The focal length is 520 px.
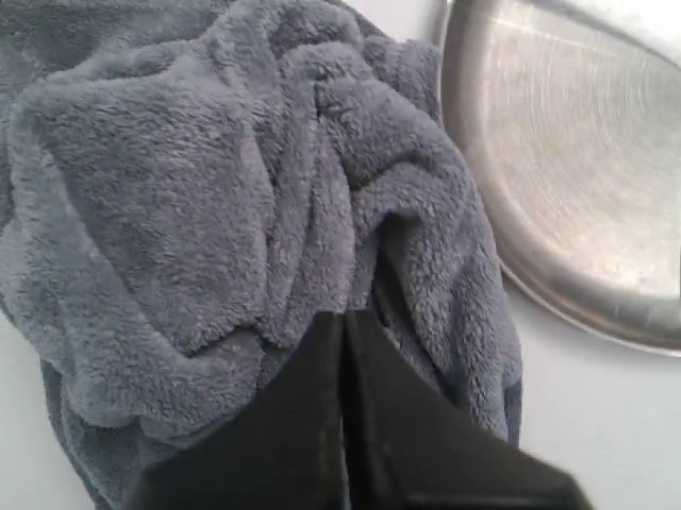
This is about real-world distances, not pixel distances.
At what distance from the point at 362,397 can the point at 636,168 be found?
0.776ft

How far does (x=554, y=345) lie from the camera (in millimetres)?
283

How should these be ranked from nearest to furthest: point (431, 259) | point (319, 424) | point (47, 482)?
point (319, 424)
point (431, 259)
point (47, 482)

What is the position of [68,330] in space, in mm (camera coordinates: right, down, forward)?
(-99, 37, 194)

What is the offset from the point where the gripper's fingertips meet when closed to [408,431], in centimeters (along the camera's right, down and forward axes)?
(0.7, -0.6, -5.1)

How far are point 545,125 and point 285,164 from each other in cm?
13.7

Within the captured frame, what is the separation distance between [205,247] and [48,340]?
68 mm

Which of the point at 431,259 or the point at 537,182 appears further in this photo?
the point at 537,182

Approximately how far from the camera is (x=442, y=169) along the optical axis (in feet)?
0.707

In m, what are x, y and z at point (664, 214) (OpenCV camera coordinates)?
(0.163, -0.009, 0.265)

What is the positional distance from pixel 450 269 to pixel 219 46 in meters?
0.132

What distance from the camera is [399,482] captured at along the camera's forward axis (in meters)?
0.054

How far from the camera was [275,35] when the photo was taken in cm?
21.3

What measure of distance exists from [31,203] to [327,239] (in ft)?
0.358

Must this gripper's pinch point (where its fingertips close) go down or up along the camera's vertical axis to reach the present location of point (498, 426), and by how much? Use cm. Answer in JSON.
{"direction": "down", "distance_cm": 6.2}

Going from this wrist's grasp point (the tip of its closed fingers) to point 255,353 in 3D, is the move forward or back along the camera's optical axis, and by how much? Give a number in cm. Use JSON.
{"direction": "forward", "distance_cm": 8.8}

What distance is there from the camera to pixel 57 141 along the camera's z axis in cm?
18.9

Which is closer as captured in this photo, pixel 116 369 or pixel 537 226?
pixel 116 369

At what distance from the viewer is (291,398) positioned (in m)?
0.077

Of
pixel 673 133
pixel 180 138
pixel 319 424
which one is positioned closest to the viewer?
pixel 319 424

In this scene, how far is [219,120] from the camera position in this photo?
0.192 metres

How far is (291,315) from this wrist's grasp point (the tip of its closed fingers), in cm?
9.5

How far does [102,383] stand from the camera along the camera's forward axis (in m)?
0.194

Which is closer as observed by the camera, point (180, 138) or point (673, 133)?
point (180, 138)

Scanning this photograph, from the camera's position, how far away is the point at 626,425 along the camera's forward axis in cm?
28.8

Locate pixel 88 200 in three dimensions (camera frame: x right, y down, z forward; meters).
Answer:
(-0.091, -0.011, 0.193)
